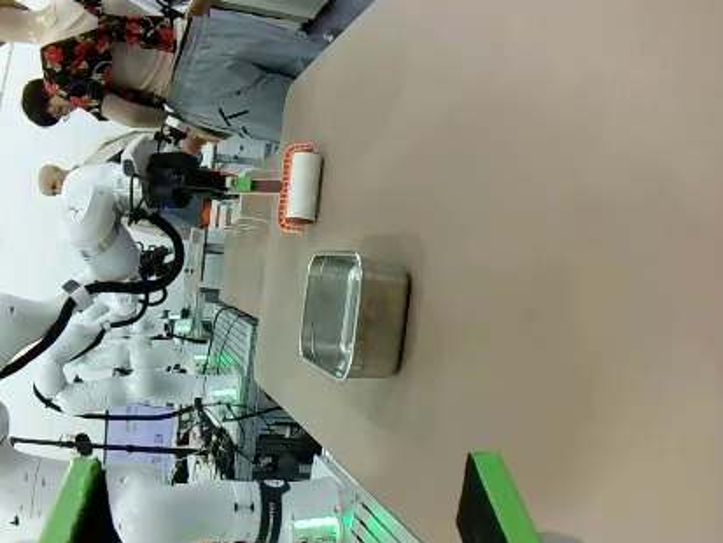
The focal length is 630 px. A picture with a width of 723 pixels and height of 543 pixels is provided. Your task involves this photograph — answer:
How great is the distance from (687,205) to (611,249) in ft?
0.21

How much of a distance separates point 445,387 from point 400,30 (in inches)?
16.59

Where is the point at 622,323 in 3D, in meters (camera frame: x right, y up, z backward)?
(0.153, -0.028, -0.350)

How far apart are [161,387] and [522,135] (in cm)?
184.9

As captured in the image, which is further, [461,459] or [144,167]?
[144,167]

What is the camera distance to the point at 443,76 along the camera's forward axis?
59.8 cm

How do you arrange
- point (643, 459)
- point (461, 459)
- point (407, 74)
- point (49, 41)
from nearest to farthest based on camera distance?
point (643, 459) → point (461, 459) → point (407, 74) → point (49, 41)

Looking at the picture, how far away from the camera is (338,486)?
108.6cm

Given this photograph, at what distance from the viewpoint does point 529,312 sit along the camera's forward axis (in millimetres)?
437

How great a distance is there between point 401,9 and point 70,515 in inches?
28.05

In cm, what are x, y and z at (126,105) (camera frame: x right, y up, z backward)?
(-59.6, 43.4, -152.6)

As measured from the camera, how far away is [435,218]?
1.933 ft

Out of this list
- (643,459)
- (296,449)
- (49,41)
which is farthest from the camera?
(296,449)

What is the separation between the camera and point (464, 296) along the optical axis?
524 mm

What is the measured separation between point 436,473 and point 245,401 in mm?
1638

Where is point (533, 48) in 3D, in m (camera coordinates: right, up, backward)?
(0.135, 0.172, -0.461)

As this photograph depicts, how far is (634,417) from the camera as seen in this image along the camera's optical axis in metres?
0.33

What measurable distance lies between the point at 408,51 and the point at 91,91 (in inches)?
42.10

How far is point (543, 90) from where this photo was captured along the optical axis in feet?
1.46

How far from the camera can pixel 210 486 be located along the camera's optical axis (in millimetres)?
1000

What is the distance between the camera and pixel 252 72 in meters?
1.66

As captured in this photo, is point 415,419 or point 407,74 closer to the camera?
point 415,419

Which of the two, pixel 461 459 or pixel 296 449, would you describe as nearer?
pixel 461 459
